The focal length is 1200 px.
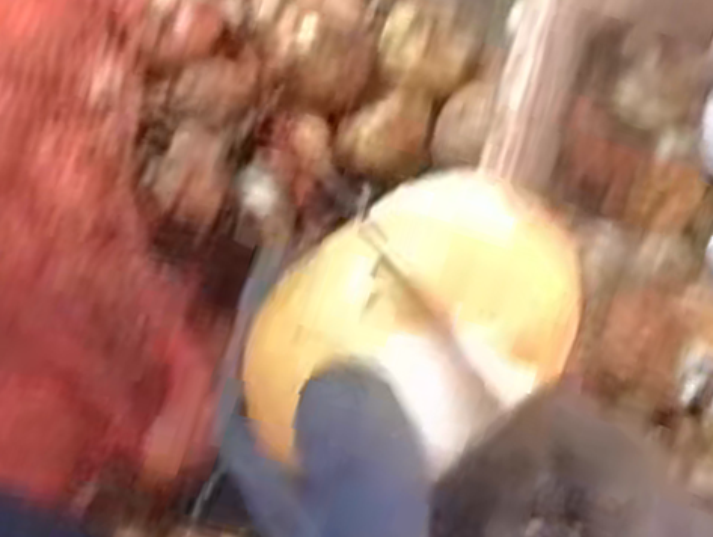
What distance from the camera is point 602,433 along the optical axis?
1.008 ft

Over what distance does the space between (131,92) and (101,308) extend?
0.594ft

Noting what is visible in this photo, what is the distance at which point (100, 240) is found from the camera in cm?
84.5

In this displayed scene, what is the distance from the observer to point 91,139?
88.2 cm

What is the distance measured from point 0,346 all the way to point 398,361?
534 millimetres

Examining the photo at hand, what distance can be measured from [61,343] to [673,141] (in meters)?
0.51

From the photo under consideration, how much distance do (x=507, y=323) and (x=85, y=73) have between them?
2.173ft

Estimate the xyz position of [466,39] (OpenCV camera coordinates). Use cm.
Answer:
(9.4, -19.8, 103.4)

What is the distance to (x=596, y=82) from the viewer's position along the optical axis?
1028mm

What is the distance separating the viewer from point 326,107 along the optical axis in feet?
3.23

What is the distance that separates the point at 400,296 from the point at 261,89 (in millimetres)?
704

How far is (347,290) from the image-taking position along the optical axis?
0.30 meters

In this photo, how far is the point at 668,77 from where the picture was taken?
1.05 m

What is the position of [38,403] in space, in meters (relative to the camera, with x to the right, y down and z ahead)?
(-0.196, 0.082, 0.810)

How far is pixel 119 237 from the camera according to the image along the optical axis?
85.6 cm

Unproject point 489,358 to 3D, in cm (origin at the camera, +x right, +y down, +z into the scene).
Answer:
(3.4, 2.3, 30.7)

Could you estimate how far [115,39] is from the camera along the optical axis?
928mm
